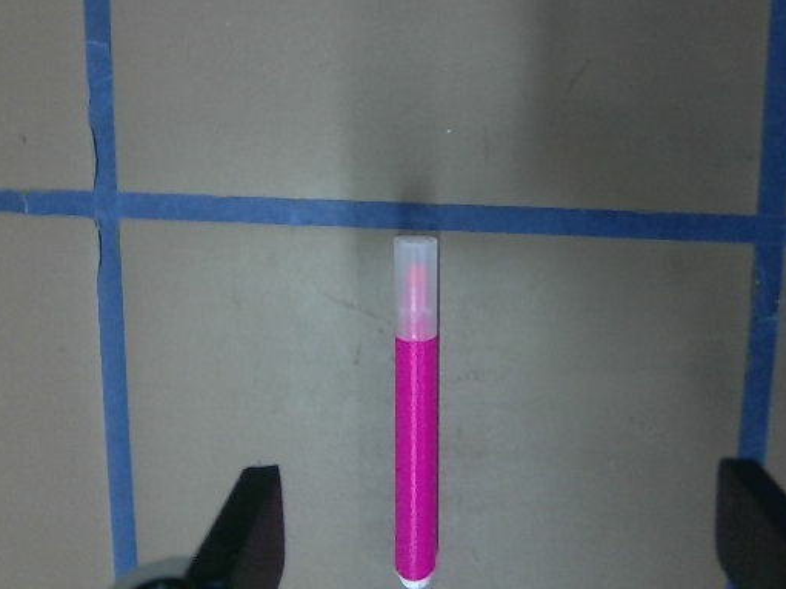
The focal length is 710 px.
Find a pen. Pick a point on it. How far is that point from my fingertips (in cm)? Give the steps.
Where the fingertips would meet: at (494, 478), depth ≈ 16.0 cm
Pen: at (416, 251), depth ≈ 25.4 cm
Ahead = object depth - fingertip depth = 25.4 - 16.0 = 9.4 cm
Right of the fingertips ≈ -2.1 cm
Down from the fingertips ≈ -4.7 cm
Total distance = √(ahead² + right² + down²) = √(9.4² + (-2.1)² + (-4.7)²) = 10.7 cm
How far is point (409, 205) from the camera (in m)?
0.261
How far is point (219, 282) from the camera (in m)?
0.271
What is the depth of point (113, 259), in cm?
27.2
